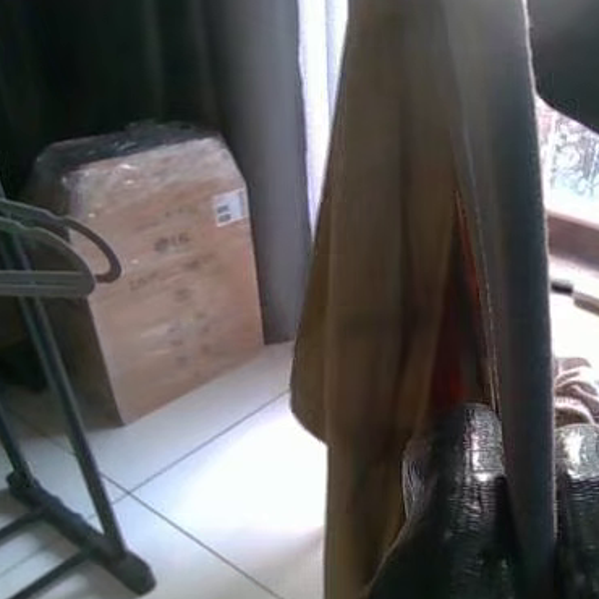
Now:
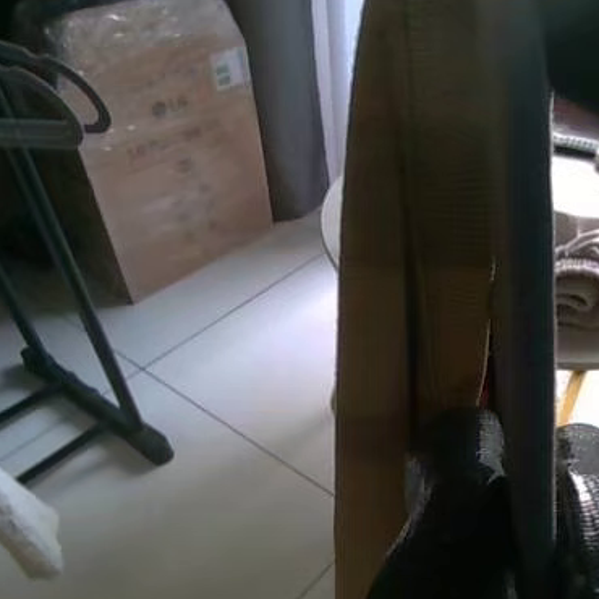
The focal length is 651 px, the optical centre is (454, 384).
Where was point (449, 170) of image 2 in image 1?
moved
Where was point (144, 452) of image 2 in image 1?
[126, 581]
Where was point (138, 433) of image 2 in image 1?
[120, 561]
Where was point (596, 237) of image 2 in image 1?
[577, 372]
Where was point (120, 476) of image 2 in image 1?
out of view
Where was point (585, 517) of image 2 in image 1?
on the gripper
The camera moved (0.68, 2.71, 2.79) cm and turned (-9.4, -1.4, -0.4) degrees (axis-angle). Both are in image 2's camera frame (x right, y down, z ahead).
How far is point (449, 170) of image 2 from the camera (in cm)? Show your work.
Same point in image 1: it moved, so can't triangulate
Depth ≈ 11.3 cm
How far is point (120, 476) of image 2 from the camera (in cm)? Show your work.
Same point in image 1: out of view, so can't triangulate
Depth ≈ 103.4 cm
